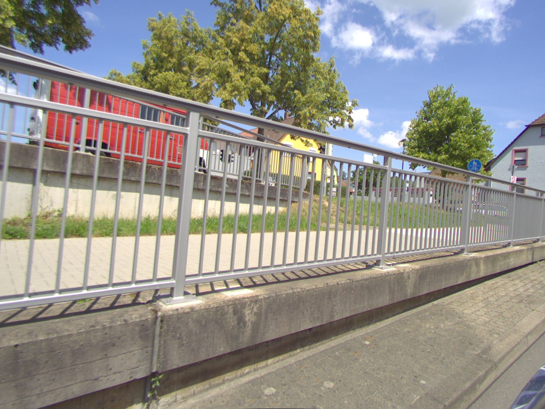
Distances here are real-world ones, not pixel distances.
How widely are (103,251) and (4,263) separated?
3.62ft

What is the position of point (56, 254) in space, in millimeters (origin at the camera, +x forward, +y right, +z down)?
(3817, -2402, 532)

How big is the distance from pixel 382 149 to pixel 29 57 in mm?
3121

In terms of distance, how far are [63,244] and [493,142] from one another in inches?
886

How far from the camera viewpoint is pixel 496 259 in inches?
226

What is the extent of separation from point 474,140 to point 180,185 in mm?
18717

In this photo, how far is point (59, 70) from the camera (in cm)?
175

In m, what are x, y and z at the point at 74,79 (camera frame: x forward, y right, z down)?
(1.81, -1.05, -0.63)

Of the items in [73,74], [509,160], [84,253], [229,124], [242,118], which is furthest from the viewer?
[509,160]

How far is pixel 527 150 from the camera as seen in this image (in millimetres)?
33039

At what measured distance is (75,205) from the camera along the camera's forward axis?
1885mm

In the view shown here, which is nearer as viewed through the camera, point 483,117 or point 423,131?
point 483,117

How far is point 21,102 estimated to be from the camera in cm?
169

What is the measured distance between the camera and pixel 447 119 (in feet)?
66.6

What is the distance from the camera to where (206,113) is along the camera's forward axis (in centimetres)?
229

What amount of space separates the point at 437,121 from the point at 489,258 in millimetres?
17531

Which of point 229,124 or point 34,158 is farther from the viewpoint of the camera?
point 229,124

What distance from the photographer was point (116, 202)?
615cm

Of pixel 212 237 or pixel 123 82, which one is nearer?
pixel 123 82

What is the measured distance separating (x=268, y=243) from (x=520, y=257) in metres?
5.15

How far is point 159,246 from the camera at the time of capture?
4738mm

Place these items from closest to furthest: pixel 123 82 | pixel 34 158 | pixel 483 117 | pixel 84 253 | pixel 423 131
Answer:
1. pixel 123 82
2. pixel 84 253
3. pixel 34 158
4. pixel 483 117
5. pixel 423 131

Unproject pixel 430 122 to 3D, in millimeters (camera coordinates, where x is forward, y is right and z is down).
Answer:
(21150, 9979, -5010)
